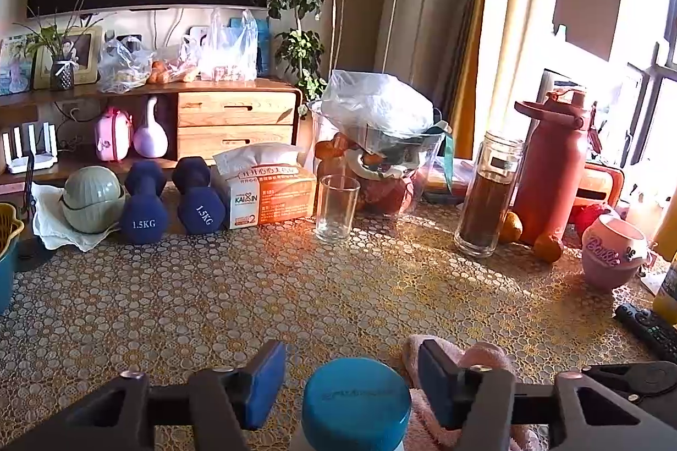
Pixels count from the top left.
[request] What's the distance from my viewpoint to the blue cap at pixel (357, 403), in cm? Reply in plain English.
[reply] The blue cap at pixel (357, 403) has a depth from the camera of 11.6cm.
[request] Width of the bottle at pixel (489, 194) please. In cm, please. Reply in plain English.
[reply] To grasp the bottle at pixel (489, 194), the gripper must open about 6.2cm.
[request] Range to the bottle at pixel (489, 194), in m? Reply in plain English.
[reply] In this image, the depth of the bottle at pixel (489, 194) is roughly 0.537m.
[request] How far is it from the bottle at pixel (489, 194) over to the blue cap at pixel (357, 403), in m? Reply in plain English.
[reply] A string stretched from the bottle at pixel (489, 194) to the blue cap at pixel (357, 403) would measure 0.475m.
